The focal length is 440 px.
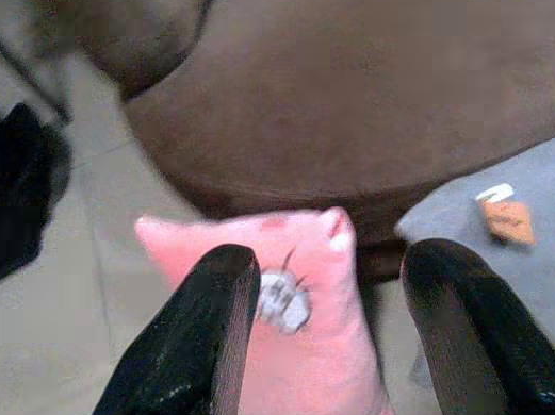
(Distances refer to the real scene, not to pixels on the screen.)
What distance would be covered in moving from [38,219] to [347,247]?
0.846 m

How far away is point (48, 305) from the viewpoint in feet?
3.133

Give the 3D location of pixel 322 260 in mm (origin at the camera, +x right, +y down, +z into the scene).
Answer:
(52, 61, 495)

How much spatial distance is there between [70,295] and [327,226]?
70.4cm

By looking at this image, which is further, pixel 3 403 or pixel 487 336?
pixel 3 403

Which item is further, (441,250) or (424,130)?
(424,130)

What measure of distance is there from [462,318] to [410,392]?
2.323ft

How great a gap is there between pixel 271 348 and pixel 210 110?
0.323 m

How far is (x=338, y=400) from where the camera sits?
60.6 centimetres

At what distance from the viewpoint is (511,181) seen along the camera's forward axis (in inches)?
16.97

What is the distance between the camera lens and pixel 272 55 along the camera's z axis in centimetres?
56.9

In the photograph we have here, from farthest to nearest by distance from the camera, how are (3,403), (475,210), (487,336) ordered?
(3,403)
(475,210)
(487,336)

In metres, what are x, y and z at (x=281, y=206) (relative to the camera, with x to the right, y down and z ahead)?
(0.005, 0.000, 0.524)

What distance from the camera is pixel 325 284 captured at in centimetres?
50.7

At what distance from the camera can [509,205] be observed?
0.417 metres

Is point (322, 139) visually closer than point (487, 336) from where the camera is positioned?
No

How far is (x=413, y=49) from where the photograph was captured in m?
0.511

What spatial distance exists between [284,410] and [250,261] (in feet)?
2.063

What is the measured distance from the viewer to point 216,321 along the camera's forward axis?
6.7 cm

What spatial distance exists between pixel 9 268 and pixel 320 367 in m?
0.814

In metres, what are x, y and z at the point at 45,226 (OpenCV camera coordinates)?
(-0.562, 0.046, 1.067)

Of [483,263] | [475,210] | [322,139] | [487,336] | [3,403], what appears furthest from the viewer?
[3,403]

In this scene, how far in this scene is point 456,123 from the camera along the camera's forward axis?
18.62 inches
